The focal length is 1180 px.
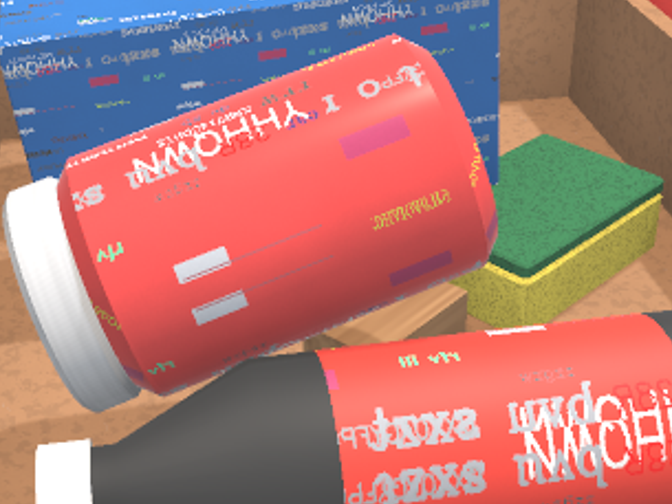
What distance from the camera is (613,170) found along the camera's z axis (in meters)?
0.463

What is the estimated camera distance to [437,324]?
0.401 metres

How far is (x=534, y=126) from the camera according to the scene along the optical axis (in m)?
0.572

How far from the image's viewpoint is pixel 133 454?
303 mm

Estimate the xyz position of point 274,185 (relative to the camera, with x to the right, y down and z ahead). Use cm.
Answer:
(-1.6, -1.7, 30.1)

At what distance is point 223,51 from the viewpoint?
1.302 feet

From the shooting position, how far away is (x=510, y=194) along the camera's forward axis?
0.446 metres

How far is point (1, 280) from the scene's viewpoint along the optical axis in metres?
0.456

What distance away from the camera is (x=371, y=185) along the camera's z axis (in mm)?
302

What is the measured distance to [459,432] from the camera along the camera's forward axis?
29.6 centimetres
